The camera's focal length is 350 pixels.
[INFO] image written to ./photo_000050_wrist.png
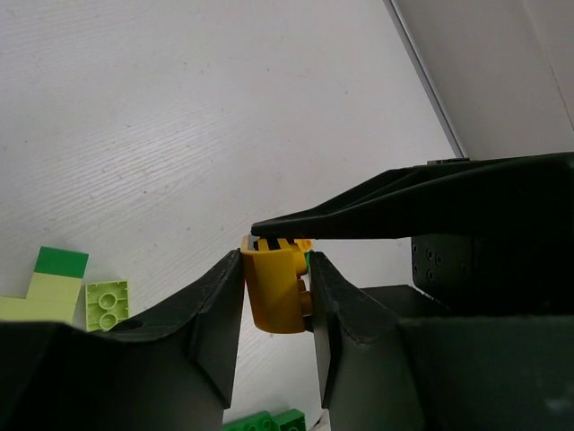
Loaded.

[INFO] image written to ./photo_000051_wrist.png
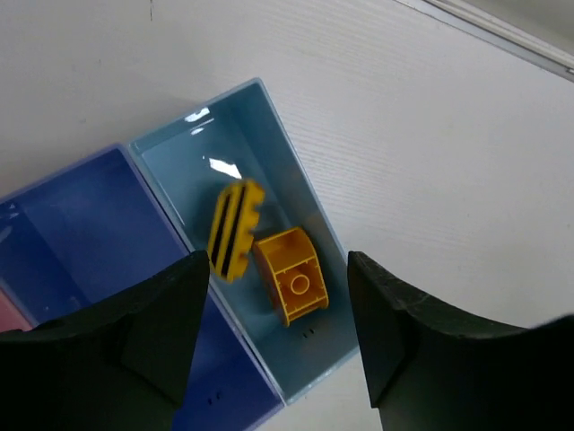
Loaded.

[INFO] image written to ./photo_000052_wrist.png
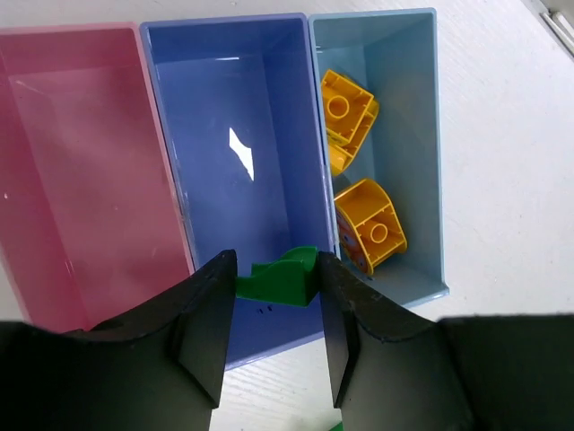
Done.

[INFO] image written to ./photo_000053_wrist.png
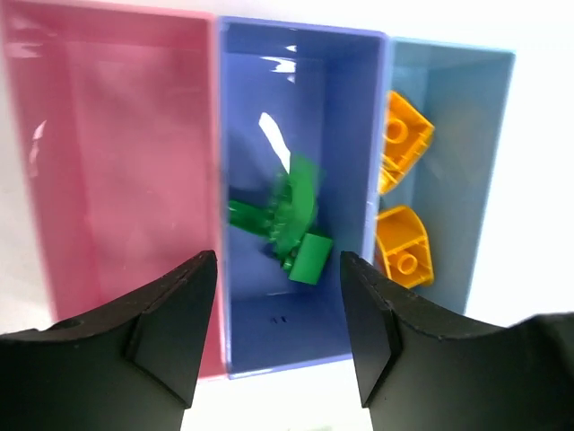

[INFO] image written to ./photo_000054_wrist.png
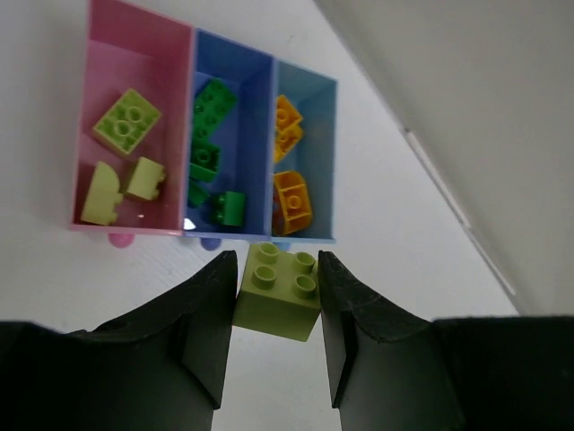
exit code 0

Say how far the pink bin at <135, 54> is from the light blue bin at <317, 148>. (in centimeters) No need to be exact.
19

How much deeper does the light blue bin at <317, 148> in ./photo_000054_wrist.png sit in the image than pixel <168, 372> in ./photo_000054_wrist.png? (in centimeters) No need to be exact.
31

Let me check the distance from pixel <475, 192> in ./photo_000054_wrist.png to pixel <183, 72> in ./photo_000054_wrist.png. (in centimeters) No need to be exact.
49

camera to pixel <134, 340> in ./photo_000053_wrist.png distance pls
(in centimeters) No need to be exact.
7

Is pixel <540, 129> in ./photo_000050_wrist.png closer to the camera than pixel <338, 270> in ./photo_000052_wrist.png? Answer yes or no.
No.

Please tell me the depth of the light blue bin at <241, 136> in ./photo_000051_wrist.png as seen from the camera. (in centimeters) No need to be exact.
24

